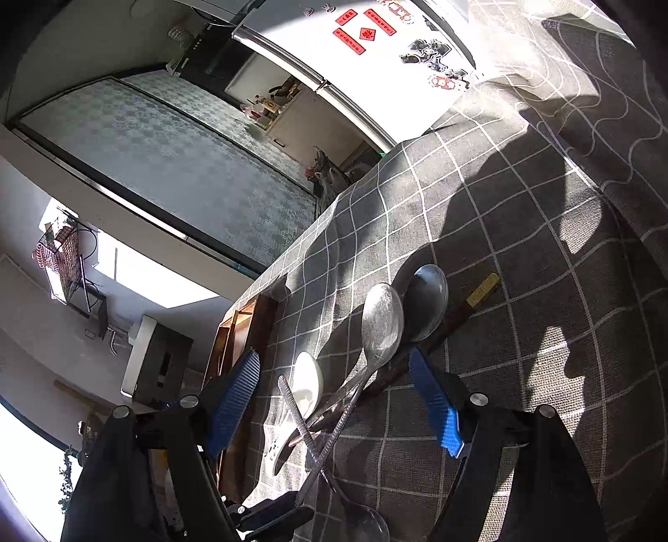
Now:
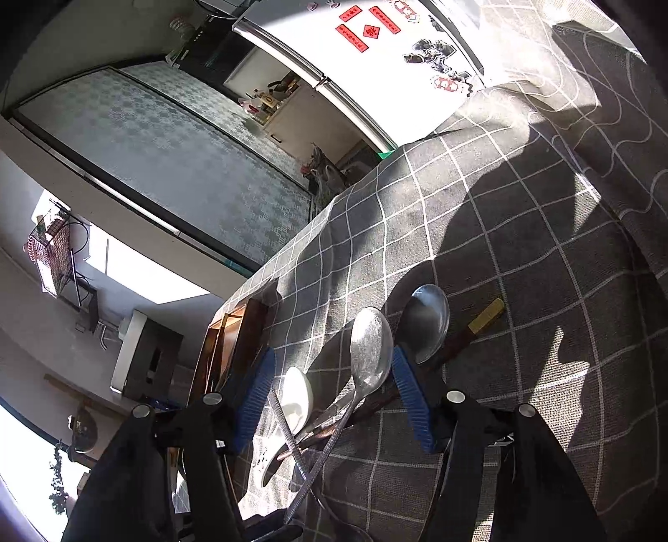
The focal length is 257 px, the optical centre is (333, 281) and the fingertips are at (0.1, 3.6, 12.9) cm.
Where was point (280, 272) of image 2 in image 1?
[288, 268]
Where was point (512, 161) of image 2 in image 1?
[503, 149]
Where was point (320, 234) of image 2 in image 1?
[325, 230]
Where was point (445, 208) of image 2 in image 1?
[442, 197]
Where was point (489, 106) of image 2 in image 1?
[480, 101]
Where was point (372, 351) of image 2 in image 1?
[382, 326]
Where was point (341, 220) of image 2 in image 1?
[345, 215]
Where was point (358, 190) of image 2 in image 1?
[361, 186]
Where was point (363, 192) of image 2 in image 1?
[365, 188]
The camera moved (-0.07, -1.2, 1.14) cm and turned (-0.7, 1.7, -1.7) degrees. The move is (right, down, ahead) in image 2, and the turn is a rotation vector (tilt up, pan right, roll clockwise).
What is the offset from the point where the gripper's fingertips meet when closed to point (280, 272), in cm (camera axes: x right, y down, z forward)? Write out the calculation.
In image 1: (288, 268)
Lens distortion: small
With the camera's turn undone = (288, 268) rotated by (0.7, -1.7, 1.7) degrees = (281, 263)
Disparity in y = 263 − 272 = -9 px, too small to triangulate
Depth by eye ≈ 35.6 cm
Right of the camera = (x − centre x) × depth ÷ focal length = (280 − 333) × 35.6 ÷ 257 = -7.3 cm
Down from the camera = (y − centre y) × depth ÷ focal length = (272 − 281) × 35.6 ÷ 257 = -1.2 cm
Offset = (right, down, depth) − fingertips = (-7.3, -1.2, 35.6) − (0.1, 3.6, 12.9) = (-7.4, -4.8, 22.7) cm
Between the fingers? no
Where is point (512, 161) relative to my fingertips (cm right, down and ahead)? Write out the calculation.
In image 1: (503, 149)
Lens distortion: noticeable, but triangulation still works here
With the camera's turn undone = (503, 149) rotated by (0.7, -1.7, 1.7) degrees = (497, 153)
Disparity in x = 497 − 512 = -15 px
Pixels from centre = 497 − 333 = 164 px
Depth = (focal length × move right − pixels from centre × move ahead) ÷ disparity = (257 × (-0.07) − 164 × 1.14) ÷ (-15) = (-17.99 − 186.96) ÷ (-15) = -204.95 ÷ (-15) = 13.7 cm
Right of the camera ≈ 13.0 cm
Down from the camera ≈ -8.7 cm
Offset = (right, down, depth) − fingertips = (13.0, -8.7, 13.7) − (0.1, 3.6, 12.9) = (12.9, -12.3, 0.8) cm
Between the fingers? no
